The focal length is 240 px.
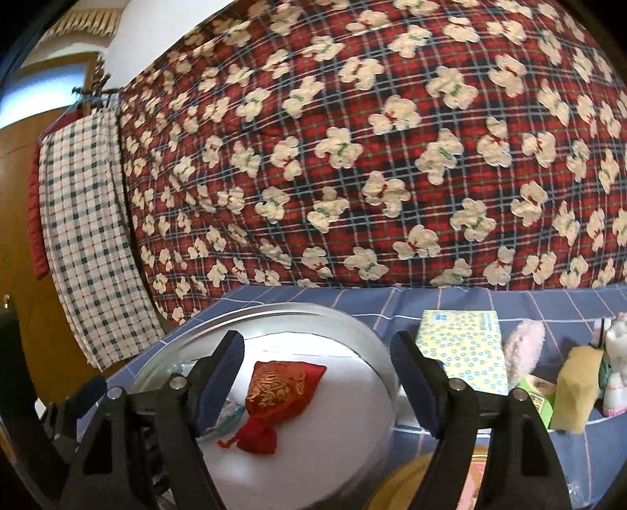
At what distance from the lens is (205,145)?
0.449 meters

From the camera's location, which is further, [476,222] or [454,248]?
[454,248]

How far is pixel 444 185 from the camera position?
308mm

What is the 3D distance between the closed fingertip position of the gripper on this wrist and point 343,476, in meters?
0.121

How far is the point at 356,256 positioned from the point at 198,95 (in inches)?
21.16

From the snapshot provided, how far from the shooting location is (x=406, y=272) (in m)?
0.401

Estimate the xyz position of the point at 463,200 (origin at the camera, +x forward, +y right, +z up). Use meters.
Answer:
(0.305, 0.222, 0.105)

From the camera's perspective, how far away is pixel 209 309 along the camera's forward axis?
0.490 meters

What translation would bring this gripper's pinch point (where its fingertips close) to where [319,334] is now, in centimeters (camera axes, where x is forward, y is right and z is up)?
(17.8, 0.3, -4.7)

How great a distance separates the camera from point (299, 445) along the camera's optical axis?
16.8cm

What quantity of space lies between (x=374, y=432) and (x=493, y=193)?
1.164 feet

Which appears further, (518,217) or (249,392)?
(518,217)

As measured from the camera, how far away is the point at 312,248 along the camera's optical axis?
45.1 cm

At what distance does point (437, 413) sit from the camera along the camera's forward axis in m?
0.063

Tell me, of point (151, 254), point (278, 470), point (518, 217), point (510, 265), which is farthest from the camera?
point (151, 254)

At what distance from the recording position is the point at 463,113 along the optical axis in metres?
0.244

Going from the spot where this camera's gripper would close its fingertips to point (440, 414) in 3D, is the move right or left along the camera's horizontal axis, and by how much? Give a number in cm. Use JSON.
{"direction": "right", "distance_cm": 4.0}

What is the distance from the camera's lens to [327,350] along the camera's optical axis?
0.942ft

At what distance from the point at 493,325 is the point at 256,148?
0.461m

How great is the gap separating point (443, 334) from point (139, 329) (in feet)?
3.239

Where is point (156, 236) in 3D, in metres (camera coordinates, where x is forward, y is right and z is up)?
(0.685, -0.543, 0.114)

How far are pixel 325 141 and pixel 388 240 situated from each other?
19.2cm

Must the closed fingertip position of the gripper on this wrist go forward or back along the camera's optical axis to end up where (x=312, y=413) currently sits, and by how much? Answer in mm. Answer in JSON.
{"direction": "forward", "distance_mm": 72}

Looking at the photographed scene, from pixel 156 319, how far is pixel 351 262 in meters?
0.786

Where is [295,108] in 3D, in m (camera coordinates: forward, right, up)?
(0.339, -0.035, 0.272)

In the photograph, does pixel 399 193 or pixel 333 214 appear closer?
pixel 399 193

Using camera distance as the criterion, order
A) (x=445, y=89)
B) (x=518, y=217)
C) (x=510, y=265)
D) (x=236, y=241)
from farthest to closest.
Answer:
(x=236, y=241) > (x=510, y=265) > (x=518, y=217) > (x=445, y=89)
